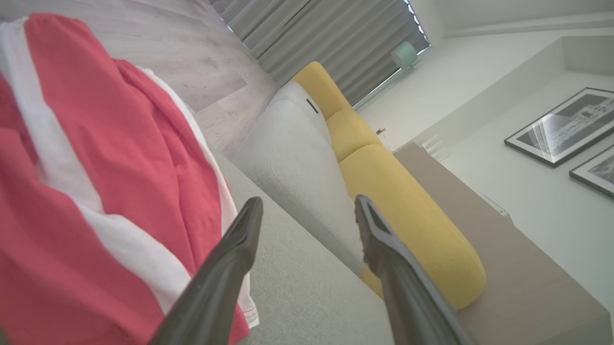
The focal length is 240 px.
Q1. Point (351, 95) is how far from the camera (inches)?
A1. Roughly 144 in.

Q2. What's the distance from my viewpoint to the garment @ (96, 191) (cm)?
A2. Approximately 16 cm.

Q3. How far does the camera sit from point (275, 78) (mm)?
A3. The depth is 3518 mm.

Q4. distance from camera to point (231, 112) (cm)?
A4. Its depth is about 151 cm.

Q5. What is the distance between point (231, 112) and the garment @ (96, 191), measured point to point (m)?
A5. Somewhere around 1.47 m.

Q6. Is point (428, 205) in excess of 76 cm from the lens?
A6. Yes

